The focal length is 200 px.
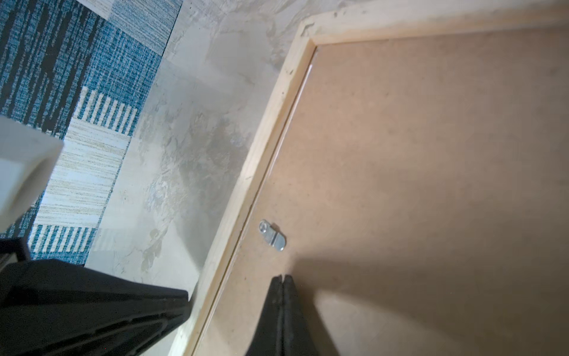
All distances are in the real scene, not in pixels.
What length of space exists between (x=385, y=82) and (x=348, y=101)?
0.018m

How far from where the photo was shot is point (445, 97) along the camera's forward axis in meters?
0.076

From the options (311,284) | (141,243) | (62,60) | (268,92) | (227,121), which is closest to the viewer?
(311,284)

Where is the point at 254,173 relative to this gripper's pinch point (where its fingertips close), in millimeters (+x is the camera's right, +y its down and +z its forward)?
(-16, -52, 37)

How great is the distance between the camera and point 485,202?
64mm

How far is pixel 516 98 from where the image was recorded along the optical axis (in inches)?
2.50

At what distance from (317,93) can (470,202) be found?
87mm

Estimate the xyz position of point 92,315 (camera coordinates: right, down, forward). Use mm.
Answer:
(-93, 64, 98)

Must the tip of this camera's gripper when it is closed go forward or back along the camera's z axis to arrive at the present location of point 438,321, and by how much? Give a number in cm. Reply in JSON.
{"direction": "back", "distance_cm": 2.6}

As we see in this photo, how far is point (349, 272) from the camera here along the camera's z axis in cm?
8.8

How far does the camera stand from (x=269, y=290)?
8.2cm

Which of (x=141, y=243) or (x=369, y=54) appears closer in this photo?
(x=369, y=54)

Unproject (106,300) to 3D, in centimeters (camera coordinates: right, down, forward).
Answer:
(-9.3, 6.2, 10.6)

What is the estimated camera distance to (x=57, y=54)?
404 millimetres

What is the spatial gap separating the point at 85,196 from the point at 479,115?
2.362 feet

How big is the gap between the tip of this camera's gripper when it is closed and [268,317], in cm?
2.7

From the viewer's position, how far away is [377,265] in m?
0.082

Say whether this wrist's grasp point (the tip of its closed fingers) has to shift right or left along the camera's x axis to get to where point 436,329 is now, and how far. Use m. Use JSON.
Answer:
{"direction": "right", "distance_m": 0.054}

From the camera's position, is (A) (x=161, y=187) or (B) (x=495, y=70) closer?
(B) (x=495, y=70)

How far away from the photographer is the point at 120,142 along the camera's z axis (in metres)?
0.517

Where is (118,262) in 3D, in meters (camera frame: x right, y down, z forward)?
(-0.260, 0.130, 0.319)

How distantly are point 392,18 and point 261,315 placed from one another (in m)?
0.130

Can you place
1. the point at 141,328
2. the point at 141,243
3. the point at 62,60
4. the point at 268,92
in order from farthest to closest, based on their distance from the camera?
the point at 62,60 > the point at 141,243 > the point at 268,92 > the point at 141,328

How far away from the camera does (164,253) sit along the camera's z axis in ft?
0.728

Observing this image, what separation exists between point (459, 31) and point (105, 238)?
0.569m

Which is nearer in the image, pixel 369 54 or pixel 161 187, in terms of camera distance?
pixel 369 54

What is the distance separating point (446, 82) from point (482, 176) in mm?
36
